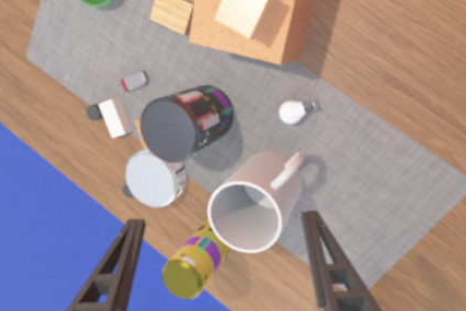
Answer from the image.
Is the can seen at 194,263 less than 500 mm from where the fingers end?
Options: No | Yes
Yes
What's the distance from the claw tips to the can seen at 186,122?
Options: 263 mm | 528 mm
263 mm
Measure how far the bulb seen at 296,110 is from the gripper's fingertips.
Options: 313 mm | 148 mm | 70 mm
313 mm
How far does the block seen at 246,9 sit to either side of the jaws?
16 mm to the right
